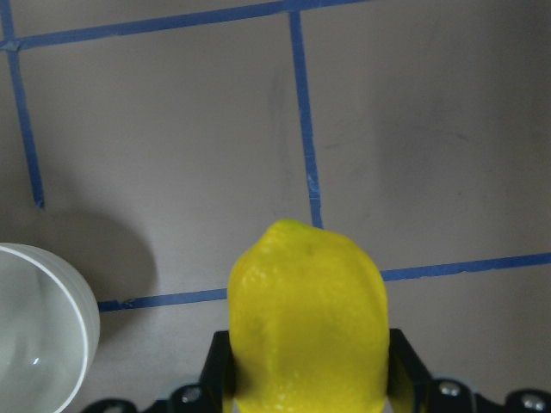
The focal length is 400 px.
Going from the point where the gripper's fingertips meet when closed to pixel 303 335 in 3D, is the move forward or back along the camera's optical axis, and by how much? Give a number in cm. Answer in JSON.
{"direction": "back", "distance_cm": 3.4}

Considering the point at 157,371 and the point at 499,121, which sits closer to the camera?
the point at 499,121

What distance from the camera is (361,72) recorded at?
13.13 inches

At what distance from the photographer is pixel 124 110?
34.6cm

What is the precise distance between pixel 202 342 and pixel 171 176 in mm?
155

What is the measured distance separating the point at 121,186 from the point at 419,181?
26.0cm

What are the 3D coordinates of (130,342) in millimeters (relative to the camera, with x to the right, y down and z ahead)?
(-137, 127, 374)

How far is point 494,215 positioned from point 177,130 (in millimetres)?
283

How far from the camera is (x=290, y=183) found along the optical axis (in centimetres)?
34.8

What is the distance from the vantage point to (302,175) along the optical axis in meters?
0.35

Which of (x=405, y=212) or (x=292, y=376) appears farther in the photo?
(x=405, y=212)

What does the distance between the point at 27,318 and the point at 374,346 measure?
367mm

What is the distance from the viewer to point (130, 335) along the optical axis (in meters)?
0.37

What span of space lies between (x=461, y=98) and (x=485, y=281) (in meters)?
0.16

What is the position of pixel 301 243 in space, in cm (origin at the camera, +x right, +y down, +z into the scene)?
(0.9, 1.3, 13.9)

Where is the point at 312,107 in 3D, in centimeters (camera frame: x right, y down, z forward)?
(3.0, -8.3, 33.9)

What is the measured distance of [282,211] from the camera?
1.154 feet

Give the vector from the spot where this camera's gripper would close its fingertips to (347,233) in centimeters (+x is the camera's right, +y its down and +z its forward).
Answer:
(5.0, -3.4, 19.2)

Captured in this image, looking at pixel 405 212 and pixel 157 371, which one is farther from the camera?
pixel 157 371

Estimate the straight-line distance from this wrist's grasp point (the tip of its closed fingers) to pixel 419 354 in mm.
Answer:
248

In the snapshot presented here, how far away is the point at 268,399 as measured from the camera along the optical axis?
0.13 meters

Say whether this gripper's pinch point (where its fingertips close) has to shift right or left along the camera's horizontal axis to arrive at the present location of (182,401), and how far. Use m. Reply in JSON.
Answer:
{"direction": "left", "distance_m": 0.037}

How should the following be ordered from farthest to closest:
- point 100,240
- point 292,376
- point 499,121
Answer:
point 100,240
point 499,121
point 292,376

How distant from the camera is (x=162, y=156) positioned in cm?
35.0

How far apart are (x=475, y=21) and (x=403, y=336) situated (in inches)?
11.48

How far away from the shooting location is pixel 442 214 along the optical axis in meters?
0.35

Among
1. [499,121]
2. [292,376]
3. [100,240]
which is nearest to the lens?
[292,376]
